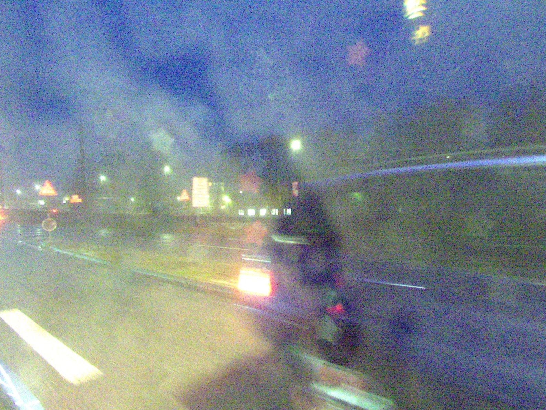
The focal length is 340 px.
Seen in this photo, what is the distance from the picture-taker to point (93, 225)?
3285 cm

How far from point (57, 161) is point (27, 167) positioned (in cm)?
130

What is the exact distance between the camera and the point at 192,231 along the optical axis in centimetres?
2233

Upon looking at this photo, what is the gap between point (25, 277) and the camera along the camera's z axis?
8048 millimetres

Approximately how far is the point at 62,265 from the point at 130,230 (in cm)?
1740

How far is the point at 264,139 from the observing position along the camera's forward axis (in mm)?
61955

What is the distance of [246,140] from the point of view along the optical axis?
68.5 metres

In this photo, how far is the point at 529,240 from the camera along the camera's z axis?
4.59 ft

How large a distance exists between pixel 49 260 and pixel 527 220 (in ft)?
40.8

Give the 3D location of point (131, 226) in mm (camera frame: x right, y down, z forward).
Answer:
(-11784, 1713, 28344)

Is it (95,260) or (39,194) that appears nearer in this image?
(95,260)

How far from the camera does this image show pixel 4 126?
16.2 m

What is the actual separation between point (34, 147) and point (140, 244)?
7.20 m

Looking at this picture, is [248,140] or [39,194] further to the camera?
[248,140]

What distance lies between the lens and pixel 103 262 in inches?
387

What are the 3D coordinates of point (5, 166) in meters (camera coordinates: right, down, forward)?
(-12.83, -1.79, 16.39)

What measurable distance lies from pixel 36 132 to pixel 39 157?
1.18 metres

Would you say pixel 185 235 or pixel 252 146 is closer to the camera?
pixel 185 235

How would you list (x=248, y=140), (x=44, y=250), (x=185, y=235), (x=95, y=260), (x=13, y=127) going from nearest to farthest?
1. (x=95, y=260)
2. (x=44, y=250)
3. (x=13, y=127)
4. (x=185, y=235)
5. (x=248, y=140)

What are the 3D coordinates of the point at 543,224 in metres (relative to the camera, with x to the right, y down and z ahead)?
(1.19, 0.09, 1.50)

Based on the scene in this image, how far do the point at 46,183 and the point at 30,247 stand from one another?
3.49 metres

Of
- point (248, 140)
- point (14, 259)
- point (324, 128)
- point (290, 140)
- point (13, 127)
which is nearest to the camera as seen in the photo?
point (324, 128)

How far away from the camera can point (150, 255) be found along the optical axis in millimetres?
11019
